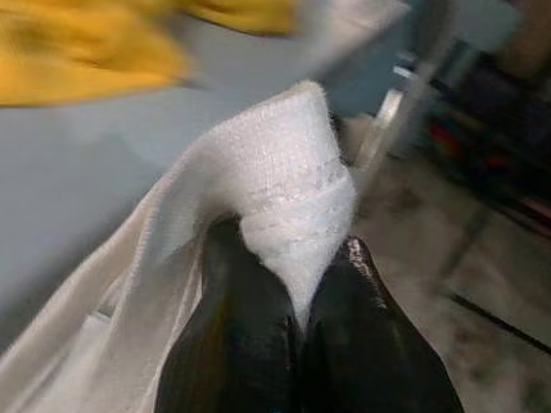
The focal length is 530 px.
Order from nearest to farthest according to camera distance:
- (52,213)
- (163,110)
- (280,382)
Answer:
(280,382), (52,213), (163,110)

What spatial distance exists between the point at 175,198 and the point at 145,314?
0.029 m

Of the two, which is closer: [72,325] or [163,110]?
[72,325]

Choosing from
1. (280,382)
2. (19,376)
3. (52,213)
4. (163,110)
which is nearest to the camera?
(280,382)

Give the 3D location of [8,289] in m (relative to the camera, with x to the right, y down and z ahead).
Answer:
(-0.061, 0.019, 0.115)

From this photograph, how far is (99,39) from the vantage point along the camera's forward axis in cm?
20.8

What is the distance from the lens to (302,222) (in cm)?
7.2

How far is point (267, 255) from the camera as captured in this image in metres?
0.073

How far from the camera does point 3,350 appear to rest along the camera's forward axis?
11.3 centimetres

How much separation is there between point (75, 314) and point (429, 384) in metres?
0.086

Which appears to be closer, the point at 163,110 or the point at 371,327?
the point at 371,327

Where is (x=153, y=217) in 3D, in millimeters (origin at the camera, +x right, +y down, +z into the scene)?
(-22, 2, 93)

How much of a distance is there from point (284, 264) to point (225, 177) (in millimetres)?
17

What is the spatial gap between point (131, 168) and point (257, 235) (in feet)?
0.370

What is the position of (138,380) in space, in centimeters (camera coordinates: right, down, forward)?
(-2.7, 3.4, 10.1)

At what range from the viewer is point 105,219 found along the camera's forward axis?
146mm

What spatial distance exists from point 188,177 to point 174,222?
0.037 feet

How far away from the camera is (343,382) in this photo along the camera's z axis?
61mm

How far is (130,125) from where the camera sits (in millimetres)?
194

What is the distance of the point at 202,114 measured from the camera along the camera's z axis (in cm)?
22.0

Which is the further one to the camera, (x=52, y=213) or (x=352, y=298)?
(x=52, y=213)

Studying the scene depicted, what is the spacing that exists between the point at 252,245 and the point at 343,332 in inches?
0.73

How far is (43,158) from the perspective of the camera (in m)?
0.161
